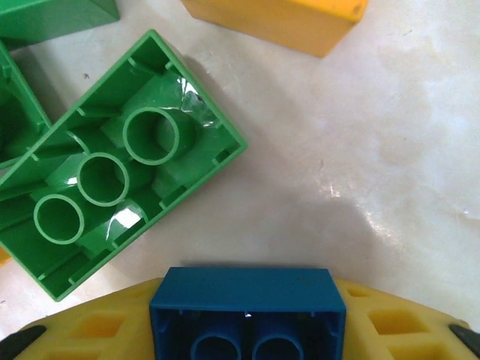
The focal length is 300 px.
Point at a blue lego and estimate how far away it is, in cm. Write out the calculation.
Location: (212, 313)
Endpoints: (151, 313), (345, 313)
Span in the image = 345 − 151 = 194 px
Actual span ≈ 4.7 cm
Distance = focal length × actual span ÷ span in the image = 300 × 4.7 ÷ 194 = 7.3 cm
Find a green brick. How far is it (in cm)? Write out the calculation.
Location: (145, 136)
Endpoints: (62, 118), (152, 225)
Span in the image = √((152 − 62)² + (225 − 118)²) = 140 px
Actual span ≈ 3.5 cm
Distance = focal length × actual span ÷ span in the image = 300 × 3.5 ÷ 140 = 7.5 cm
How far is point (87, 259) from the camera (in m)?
0.094
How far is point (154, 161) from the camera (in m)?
0.072
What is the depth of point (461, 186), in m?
0.084
